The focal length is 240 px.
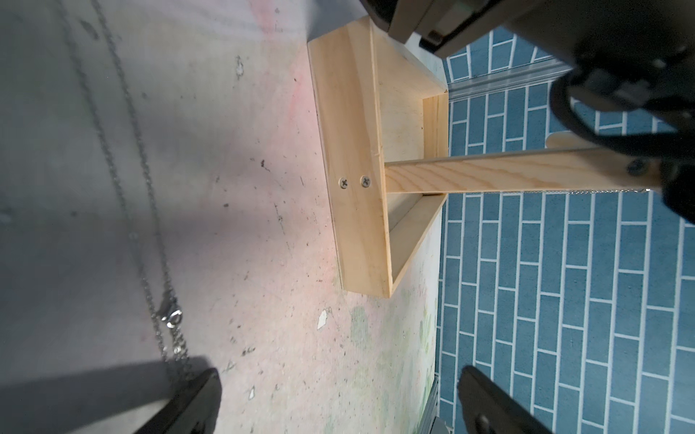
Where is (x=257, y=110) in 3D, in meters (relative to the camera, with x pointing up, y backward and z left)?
(0.053, -0.112, 0.038)

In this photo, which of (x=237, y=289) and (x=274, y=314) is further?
(x=274, y=314)

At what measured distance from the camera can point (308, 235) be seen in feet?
0.487

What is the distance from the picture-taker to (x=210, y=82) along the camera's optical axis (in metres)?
0.093

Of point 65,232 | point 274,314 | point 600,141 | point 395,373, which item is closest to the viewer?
point 65,232

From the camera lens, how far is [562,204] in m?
0.547

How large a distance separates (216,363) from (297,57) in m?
0.146

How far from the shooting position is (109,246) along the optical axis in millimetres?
70

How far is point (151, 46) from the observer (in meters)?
0.076

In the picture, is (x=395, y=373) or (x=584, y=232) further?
(x=584, y=232)

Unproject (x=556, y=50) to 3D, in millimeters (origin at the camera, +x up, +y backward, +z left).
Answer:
(59, -85, -75)

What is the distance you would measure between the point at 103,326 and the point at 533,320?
75.0 centimetres

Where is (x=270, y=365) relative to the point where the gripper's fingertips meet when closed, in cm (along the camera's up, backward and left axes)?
(-1.4, -3.1, 3.6)

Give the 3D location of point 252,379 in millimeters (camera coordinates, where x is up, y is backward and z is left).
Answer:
(-66, -116, 41)

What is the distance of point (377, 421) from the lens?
27.2 centimetres

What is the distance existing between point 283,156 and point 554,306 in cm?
70.2

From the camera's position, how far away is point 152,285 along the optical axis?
0.079 m

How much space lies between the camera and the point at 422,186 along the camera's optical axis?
142 millimetres

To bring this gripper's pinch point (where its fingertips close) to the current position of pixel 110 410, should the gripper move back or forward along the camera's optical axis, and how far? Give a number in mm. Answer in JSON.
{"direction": "back", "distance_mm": 25}

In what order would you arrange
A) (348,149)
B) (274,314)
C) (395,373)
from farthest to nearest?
(395,373) > (348,149) > (274,314)

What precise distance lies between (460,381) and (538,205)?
64.5 cm

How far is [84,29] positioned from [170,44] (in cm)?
2.2

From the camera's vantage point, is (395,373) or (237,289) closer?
(237,289)

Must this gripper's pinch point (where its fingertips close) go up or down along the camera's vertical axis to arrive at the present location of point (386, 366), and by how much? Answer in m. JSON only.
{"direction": "down", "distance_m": 0.100}

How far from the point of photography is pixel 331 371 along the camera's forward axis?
18.0 centimetres

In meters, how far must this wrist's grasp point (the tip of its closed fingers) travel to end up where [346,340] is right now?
0.109

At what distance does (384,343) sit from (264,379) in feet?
0.622
